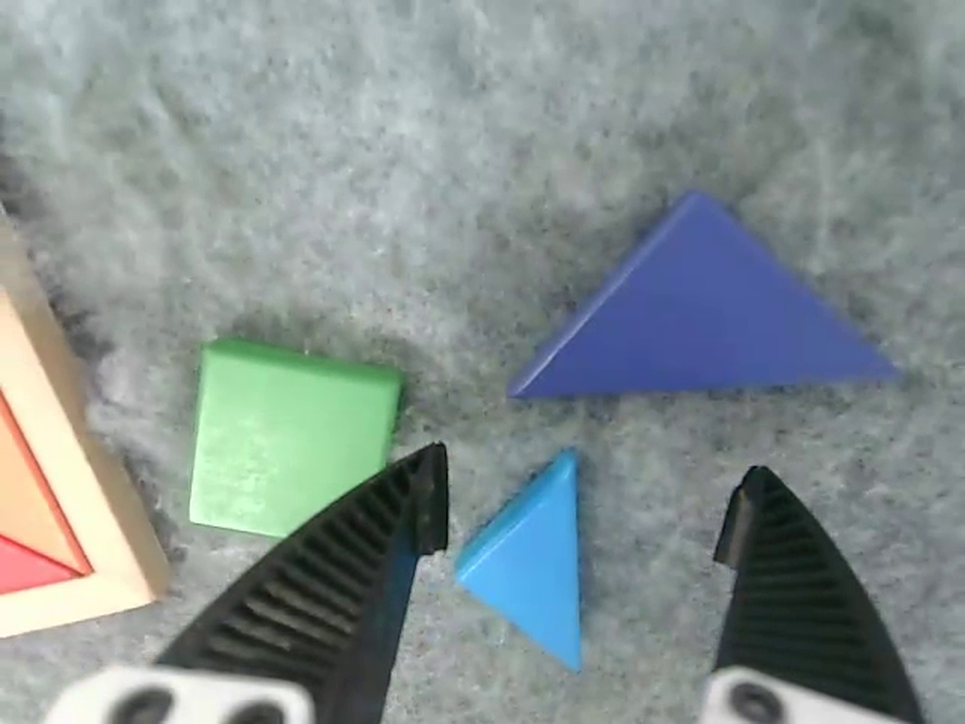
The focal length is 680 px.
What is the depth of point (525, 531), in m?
0.133
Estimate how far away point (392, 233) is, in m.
0.124
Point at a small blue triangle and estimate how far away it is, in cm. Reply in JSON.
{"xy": [531, 555], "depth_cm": 13.4}
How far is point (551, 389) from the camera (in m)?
0.123
